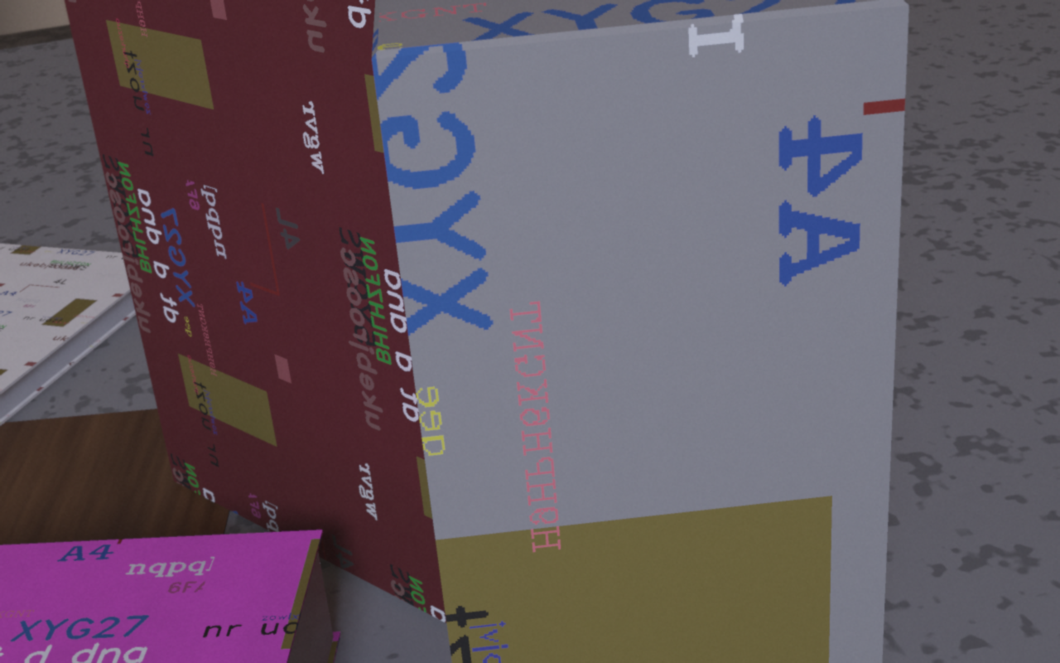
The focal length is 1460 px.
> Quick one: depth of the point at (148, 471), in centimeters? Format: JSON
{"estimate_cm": 47.1}
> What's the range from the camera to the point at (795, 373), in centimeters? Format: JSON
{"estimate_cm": 20.7}
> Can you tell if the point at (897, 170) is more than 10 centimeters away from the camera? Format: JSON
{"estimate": true}
